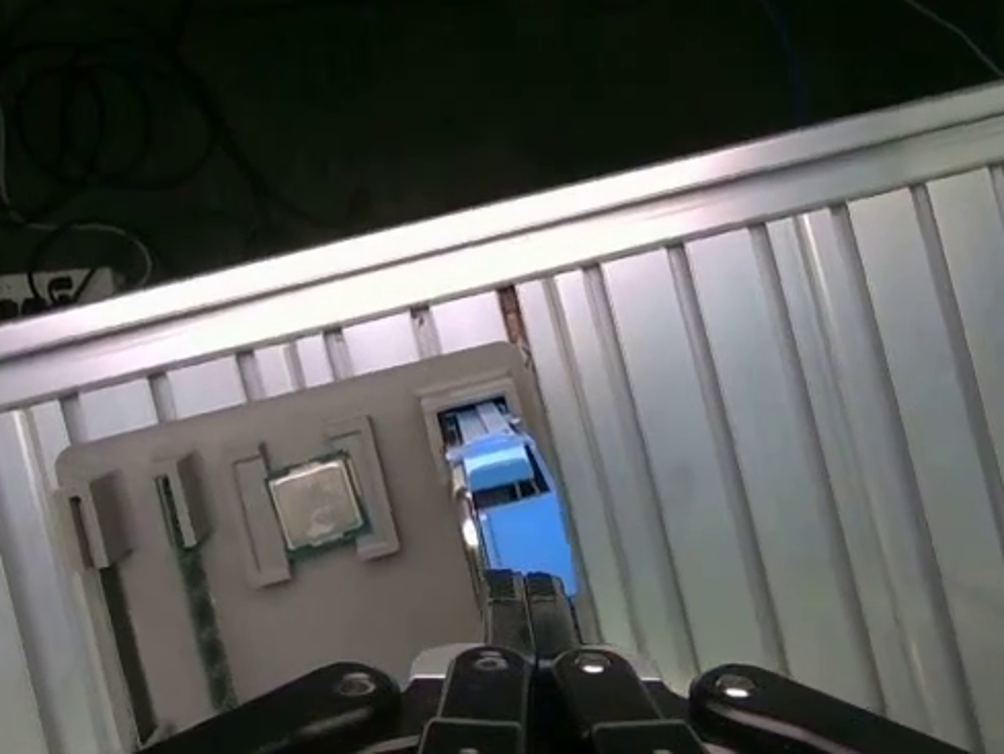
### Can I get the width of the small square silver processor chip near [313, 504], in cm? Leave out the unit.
3.4

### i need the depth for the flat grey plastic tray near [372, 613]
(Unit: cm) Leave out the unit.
34.9

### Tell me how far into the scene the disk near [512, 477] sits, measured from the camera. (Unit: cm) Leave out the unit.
20.2

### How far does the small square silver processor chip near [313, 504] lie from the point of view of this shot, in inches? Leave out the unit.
13.4

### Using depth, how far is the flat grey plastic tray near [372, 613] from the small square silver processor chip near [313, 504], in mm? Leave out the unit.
56

